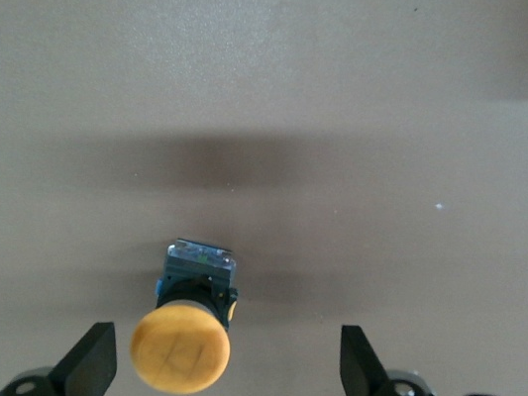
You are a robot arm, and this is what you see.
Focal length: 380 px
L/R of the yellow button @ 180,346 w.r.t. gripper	left
